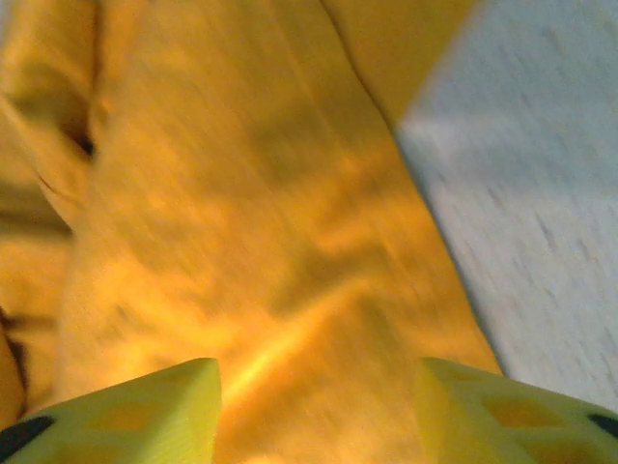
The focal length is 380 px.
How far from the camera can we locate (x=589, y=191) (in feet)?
0.406

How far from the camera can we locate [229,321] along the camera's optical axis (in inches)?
6.21

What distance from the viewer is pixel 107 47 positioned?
0.183m

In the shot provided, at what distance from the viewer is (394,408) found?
0.528 feet

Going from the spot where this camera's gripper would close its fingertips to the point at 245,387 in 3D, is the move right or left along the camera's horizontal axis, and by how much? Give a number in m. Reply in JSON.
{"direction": "left", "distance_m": 0.030}

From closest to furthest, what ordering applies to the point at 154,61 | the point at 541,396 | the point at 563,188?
the point at 541,396 → the point at 563,188 → the point at 154,61

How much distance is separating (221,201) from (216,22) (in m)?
0.071

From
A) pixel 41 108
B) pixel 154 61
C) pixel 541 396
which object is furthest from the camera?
pixel 41 108

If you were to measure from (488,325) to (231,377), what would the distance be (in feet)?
0.351

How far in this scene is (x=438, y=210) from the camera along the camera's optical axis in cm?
14.3

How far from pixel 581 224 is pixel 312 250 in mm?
95

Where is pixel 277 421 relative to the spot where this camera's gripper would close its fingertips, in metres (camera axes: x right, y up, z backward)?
(-0.016, -0.046, -0.071)

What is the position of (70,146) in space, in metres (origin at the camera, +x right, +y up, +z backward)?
(-0.114, 0.043, -0.179)

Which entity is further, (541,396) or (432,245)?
(432,245)

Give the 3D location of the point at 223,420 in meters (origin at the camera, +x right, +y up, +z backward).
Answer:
(-0.040, -0.084, -0.171)

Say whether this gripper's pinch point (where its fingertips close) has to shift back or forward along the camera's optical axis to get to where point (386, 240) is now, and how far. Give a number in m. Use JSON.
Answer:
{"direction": "forward", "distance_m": 0.054}

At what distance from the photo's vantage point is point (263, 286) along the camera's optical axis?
156 millimetres

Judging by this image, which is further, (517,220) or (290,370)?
(290,370)

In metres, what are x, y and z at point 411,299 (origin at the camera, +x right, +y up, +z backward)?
(0.040, -0.025, -0.149)

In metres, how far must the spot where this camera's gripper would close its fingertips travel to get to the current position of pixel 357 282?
0.065

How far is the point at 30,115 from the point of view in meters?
0.172

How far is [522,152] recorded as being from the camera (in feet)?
0.424

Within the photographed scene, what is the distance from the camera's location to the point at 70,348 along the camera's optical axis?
0.535ft

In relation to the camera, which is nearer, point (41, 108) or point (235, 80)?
point (235, 80)

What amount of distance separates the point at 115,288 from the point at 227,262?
4.8 cm

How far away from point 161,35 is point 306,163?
0.248 feet

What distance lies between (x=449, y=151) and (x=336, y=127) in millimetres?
43
